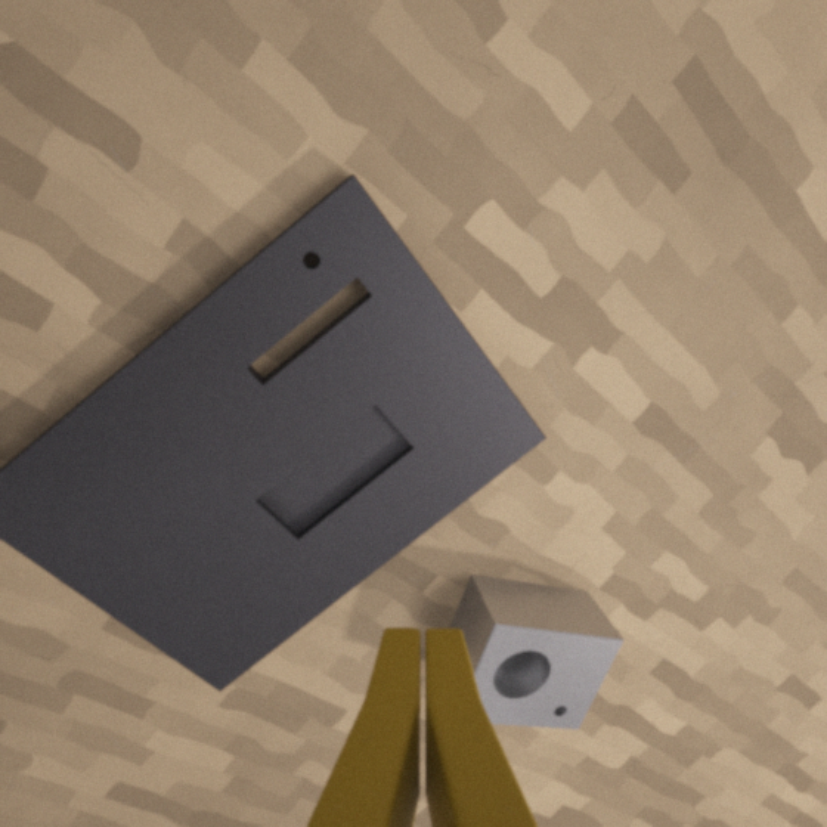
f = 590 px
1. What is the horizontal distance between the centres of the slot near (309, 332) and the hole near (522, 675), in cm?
17.7
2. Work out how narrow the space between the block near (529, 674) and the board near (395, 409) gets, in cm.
4.1
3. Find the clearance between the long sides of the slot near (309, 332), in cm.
0.9
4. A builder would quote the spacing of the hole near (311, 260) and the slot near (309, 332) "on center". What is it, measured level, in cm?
2.6
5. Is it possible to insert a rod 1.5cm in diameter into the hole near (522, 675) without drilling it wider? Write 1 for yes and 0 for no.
1
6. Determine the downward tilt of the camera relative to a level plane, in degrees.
66
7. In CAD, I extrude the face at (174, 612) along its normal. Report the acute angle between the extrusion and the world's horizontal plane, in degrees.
90
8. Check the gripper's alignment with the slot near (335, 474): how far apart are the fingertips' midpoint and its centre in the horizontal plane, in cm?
1.7
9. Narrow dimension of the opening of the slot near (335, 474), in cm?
2.6
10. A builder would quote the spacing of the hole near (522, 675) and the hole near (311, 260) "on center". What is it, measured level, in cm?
19.9
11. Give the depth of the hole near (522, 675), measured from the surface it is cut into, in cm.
1.9
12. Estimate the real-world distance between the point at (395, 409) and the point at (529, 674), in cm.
14.8
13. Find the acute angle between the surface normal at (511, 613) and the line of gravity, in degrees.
90
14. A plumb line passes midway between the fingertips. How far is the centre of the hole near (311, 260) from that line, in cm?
7.0
